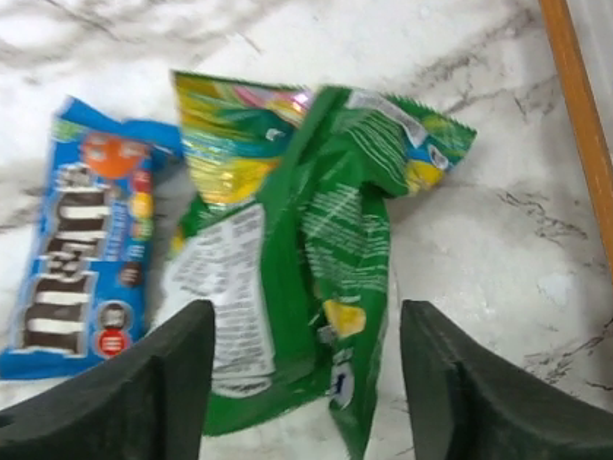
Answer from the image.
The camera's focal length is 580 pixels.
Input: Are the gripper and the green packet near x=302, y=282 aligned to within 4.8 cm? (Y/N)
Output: Y
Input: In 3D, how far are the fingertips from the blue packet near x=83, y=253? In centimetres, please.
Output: 13.0 cm, roughly.
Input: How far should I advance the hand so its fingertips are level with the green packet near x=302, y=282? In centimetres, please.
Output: 3.4 cm in the pointing direction.
